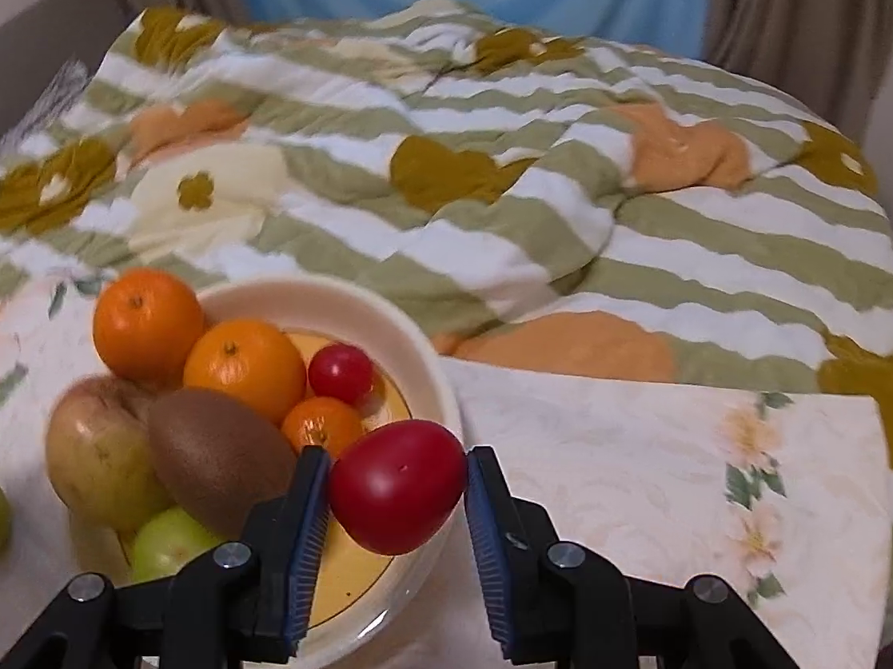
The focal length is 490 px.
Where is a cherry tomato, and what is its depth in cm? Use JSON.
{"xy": [342, 373], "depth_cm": 21.9}
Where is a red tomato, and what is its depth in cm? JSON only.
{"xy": [398, 485], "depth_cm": 10.5}
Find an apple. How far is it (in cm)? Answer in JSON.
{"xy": [98, 453], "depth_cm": 16.6}
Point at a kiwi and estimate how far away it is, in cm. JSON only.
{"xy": [218, 465], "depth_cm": 15.7}
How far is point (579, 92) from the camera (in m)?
0.700
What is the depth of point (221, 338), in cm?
21.2
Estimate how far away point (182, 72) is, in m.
0.825
